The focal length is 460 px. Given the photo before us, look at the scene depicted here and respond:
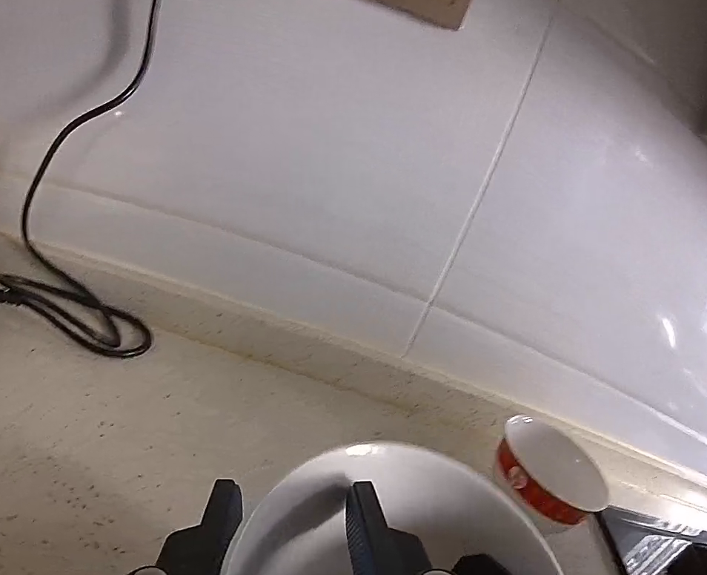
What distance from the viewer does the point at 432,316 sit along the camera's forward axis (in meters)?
0.376

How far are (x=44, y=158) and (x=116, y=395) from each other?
0.668 feet

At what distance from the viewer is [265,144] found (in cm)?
32.0

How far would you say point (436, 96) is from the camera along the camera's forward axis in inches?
12.33

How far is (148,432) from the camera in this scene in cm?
24.6

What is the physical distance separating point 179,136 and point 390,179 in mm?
157

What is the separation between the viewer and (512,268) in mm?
363

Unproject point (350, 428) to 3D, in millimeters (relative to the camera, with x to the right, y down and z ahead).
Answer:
(-1, 104, 333)

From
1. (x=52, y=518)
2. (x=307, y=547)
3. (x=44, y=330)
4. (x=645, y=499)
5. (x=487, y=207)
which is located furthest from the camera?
(x=645, y=499)

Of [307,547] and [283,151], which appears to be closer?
[307,547]

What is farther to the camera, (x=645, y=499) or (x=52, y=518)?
(x=645, y=499)

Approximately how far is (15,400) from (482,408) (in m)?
0.371

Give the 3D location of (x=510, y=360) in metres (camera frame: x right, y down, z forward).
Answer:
(0.142, 0.062, 0.394)

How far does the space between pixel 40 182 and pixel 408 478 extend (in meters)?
0.360

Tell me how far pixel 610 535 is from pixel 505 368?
0.187 meters

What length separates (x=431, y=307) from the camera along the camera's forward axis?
0.373 meters

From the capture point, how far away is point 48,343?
0.893 ft

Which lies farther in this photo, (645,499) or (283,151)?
(645,499)

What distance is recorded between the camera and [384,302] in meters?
0.369

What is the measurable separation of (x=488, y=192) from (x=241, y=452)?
0.257 meters

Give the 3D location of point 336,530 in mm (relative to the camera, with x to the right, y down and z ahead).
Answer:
(-3, 66, 114)

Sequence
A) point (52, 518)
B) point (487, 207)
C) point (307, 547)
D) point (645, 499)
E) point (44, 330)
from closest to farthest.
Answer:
point (307, 547), point (52, 518), point (44, 330), point (487, 207), point (645, 499)

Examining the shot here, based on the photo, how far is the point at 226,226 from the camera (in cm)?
33.9
